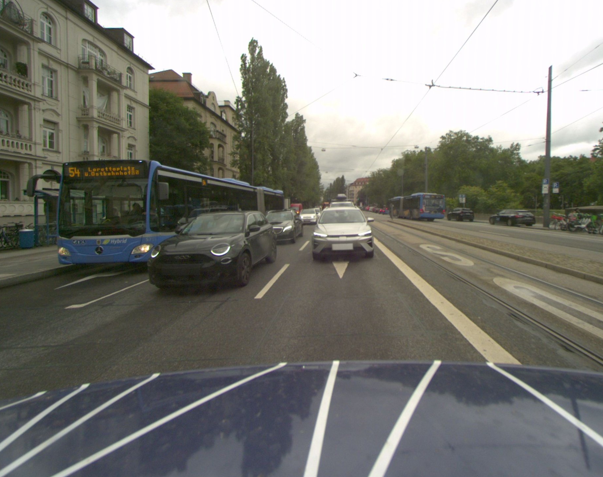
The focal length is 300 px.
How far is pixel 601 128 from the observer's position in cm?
3688

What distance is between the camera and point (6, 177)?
20.8 m

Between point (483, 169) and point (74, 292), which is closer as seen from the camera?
point (74, 292)

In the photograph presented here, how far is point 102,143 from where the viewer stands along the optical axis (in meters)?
27.9

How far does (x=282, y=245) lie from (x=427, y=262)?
6.94 m

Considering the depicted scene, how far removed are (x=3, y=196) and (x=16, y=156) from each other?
3.08 metres

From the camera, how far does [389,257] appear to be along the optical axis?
355 inches

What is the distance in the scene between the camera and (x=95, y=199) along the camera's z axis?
8.25 metres

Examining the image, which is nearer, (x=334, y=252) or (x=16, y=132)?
(x=334, y=252)

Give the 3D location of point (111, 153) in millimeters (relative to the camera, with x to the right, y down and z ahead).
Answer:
(-16583, -7703, 28333)

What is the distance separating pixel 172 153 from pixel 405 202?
27.5 meters

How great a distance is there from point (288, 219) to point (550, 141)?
2014cm

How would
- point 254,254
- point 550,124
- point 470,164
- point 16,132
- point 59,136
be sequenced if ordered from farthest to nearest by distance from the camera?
point 470,164
point 59,136
point 16,132
point 550,124
point 254,254

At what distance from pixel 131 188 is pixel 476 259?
9.66m

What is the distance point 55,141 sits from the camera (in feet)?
77.7

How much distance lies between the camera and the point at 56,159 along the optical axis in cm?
2362

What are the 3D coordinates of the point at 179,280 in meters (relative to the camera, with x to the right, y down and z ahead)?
(-2.03, 0.69, 5.51)

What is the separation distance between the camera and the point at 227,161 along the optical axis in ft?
182

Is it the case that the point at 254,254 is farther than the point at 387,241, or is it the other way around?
the point at 387,241

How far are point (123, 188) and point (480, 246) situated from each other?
11.0 meters

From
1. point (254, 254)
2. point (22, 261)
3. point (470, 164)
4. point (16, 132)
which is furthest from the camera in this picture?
point (470, 164)

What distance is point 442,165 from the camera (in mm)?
61664

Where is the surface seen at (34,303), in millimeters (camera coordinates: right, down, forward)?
(-5105, 1210, 6664)
